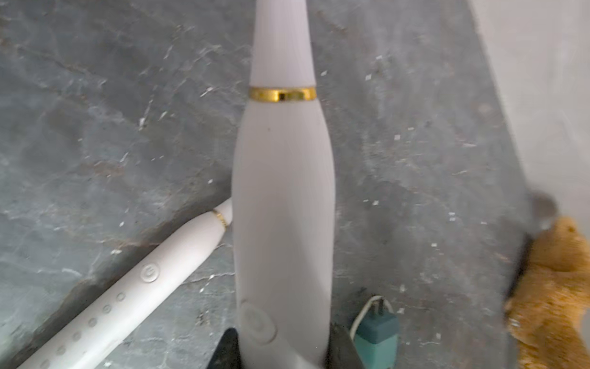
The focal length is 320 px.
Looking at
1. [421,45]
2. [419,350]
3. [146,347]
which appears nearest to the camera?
[146,347]

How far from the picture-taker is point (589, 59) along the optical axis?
1.380 feet

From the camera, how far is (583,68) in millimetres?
434

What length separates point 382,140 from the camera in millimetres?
322

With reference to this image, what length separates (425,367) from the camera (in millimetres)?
421

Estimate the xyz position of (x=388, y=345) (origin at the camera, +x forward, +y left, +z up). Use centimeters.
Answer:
(31.2, -8.7, -14.0)

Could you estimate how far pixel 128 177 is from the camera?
0.177 metres

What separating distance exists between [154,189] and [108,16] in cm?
9.0

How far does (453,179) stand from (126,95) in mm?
397

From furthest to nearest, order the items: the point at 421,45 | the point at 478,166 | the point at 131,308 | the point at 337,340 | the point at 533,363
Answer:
the point at 533,363, the point at 478,166, the point at 421,45, the point at 131,308, the point at 337,340

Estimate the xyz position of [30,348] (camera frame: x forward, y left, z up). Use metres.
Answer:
(0.157, 0.130, -0.075)

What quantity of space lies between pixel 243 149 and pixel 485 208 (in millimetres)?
532

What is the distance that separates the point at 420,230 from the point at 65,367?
348 millimetres

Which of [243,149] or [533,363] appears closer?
[243,149]

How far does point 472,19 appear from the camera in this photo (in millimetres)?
426

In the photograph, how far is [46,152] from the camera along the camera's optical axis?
0.501ft

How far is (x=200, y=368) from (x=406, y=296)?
0.812ft

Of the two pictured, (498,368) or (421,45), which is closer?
(421,45)

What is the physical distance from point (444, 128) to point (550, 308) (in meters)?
0.375

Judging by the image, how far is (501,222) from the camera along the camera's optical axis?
553 millimetres

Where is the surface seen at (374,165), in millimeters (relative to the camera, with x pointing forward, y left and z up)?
(318, -78, 18)

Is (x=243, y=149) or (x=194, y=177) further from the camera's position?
(x=194, y=177)

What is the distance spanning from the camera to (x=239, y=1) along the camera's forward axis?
8.25 inches
